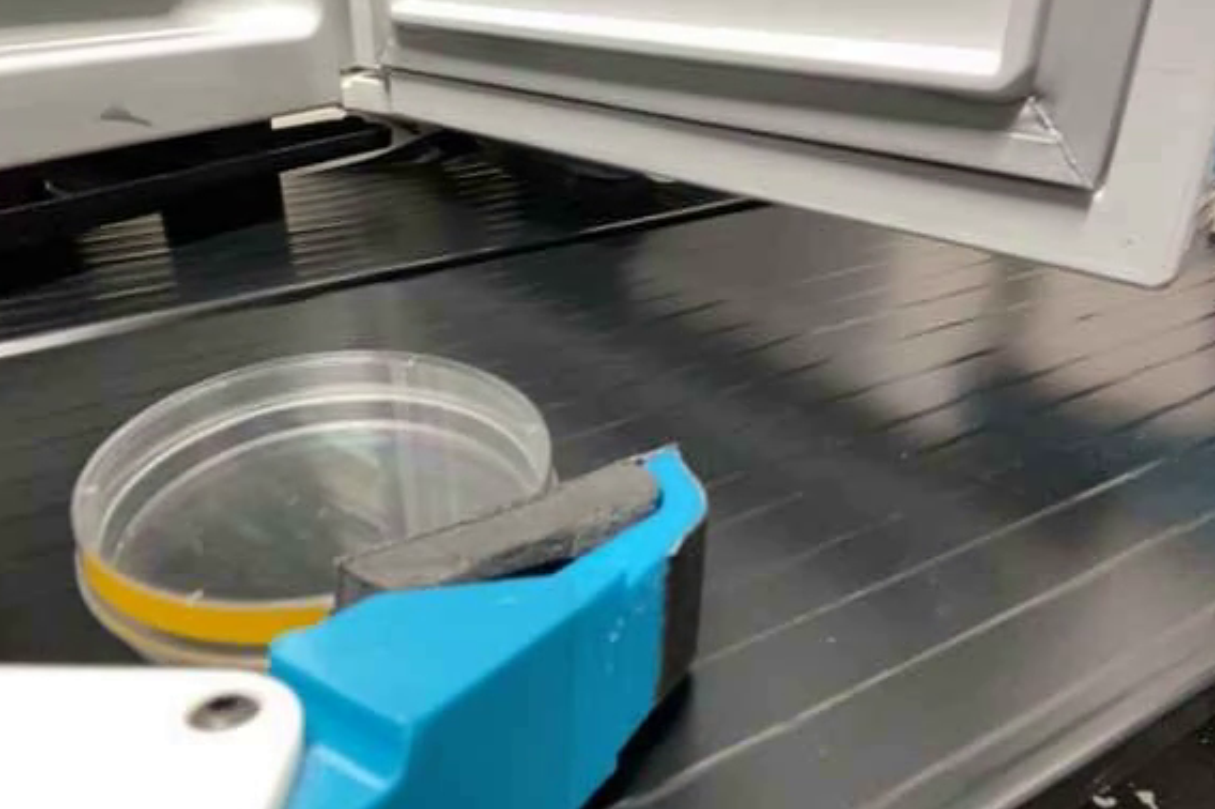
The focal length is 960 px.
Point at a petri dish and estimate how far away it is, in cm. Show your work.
Position in the image: (219, 506)
Endpoints: (91, 606), (475, 369)
Apparent span = √((475 − 91)² + (606 − 369)²) = 451 px
Actual span ≈ 9.8 cm
Depth = focal length × actual span ÷ apparent span = 960 × 9.8 ÷ 451 = 20.9 cm
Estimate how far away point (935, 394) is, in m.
0.26
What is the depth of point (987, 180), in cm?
24.4
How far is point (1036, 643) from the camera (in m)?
0.17
